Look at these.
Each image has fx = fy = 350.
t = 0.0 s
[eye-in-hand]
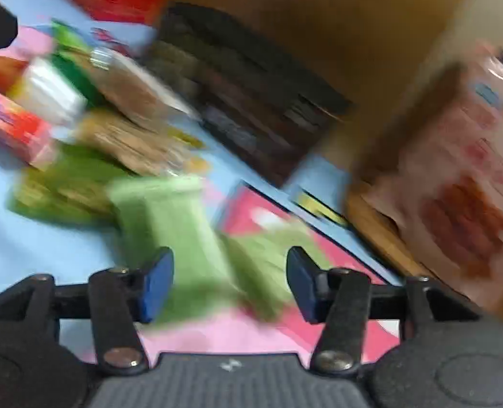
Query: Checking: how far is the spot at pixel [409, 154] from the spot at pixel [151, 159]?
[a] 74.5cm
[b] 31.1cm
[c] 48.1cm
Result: [b] 31.1cm
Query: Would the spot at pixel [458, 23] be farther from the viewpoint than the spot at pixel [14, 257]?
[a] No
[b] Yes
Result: [b] Yes
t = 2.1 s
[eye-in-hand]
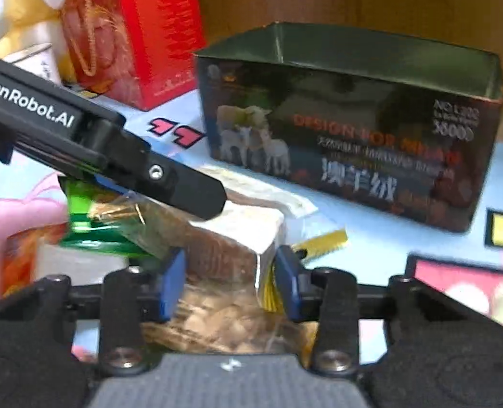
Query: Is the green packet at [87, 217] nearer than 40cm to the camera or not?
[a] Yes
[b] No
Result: [a] Yes
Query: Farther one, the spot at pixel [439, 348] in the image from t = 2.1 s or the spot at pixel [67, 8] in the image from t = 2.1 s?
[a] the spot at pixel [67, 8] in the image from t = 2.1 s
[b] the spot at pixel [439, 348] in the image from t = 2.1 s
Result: [a] the spot at pixel [67, 8] in the image from t = 2.1 s
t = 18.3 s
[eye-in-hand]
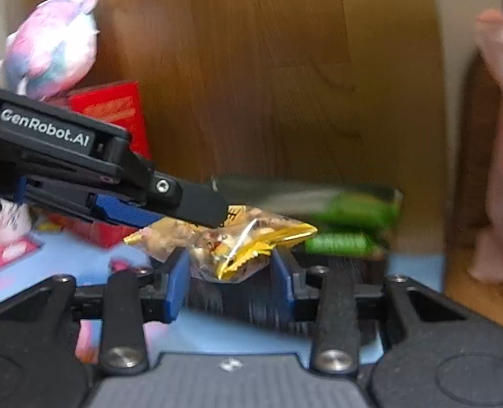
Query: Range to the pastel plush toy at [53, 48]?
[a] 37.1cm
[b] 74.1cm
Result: [a] 37.1cm
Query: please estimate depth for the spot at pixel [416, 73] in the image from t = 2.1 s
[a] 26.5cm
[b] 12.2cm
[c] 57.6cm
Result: [a] 26.5cm
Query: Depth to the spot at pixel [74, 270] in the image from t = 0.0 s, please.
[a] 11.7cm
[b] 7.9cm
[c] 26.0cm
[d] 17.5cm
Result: [d] 17.5cm
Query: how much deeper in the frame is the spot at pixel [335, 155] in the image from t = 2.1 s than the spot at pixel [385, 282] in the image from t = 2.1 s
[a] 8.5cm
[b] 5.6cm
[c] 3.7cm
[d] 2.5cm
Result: [c] 3.7cm
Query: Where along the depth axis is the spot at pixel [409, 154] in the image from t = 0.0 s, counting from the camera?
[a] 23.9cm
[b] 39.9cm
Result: [b] 39.9cm
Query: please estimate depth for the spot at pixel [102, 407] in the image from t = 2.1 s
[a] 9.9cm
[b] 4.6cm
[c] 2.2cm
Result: [b] 4.6cm
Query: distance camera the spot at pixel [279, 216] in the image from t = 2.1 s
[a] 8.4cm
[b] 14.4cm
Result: [b] 14.4cm
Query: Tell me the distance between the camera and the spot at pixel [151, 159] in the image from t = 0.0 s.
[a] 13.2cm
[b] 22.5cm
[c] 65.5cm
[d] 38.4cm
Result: [b] 22.5cm
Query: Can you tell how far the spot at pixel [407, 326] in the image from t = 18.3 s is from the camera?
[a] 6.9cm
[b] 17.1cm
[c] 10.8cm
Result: [a] 6.9cm
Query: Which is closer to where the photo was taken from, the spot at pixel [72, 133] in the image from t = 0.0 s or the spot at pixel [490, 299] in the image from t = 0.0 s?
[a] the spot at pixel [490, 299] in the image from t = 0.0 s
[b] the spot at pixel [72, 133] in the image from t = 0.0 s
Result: [b] the spot at pixel [72, 133] in the image from t = 0.0 s
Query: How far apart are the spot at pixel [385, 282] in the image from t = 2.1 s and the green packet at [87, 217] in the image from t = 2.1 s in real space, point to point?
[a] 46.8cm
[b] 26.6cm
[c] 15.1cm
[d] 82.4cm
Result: [c] 15.1cm
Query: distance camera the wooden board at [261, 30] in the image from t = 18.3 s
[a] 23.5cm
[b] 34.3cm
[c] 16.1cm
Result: [b] 34.3cm
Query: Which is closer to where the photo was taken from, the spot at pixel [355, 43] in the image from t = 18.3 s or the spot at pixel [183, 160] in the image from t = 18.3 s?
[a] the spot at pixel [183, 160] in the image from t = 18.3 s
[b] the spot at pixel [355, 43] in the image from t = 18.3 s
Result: [b] the spot at pixel [355, 43] in the image from t = 18.3 s
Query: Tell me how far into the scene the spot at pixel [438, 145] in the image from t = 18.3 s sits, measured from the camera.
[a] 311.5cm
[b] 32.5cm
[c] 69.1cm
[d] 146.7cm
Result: [b] 32.5cm
